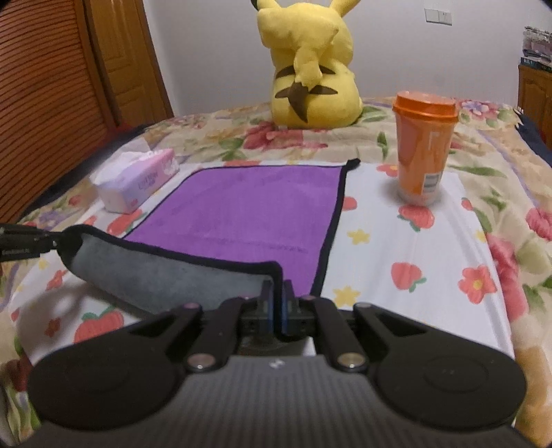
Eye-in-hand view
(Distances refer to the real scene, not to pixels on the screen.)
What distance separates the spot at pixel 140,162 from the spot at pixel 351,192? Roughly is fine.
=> Roughly 15 in.
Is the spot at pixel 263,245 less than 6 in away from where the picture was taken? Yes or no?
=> No.
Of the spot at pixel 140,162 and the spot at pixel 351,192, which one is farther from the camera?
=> The spot at pixel 140,162.
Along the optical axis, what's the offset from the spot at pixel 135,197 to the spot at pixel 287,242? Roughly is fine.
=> Roughly -5 in.
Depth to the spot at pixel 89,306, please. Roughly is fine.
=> Roughly 10 in.
